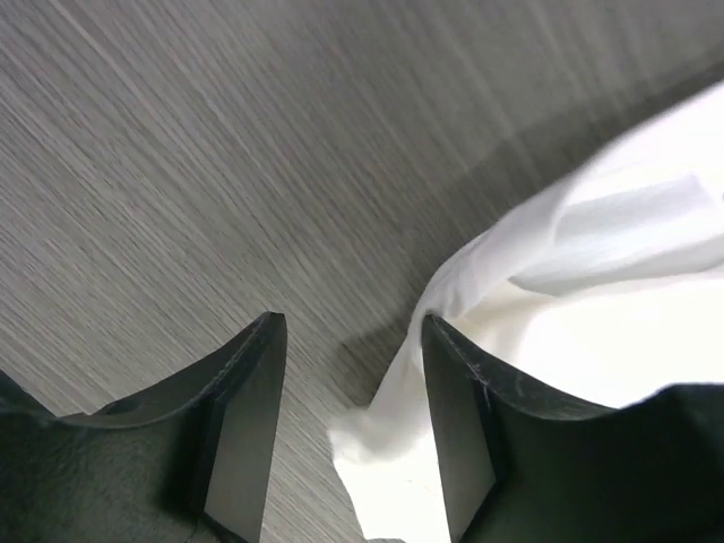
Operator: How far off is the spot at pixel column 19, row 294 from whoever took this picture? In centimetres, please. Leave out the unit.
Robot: 18.4
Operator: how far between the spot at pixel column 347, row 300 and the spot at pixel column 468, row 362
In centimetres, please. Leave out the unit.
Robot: 8.4
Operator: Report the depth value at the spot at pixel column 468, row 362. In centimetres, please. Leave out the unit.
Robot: 10.1
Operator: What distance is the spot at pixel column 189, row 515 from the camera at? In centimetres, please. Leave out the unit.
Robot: 7.0
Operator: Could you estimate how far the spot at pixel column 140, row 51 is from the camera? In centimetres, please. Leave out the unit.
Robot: 14.9
